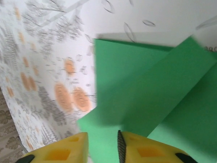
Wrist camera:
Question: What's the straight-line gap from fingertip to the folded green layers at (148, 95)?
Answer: 4 cm

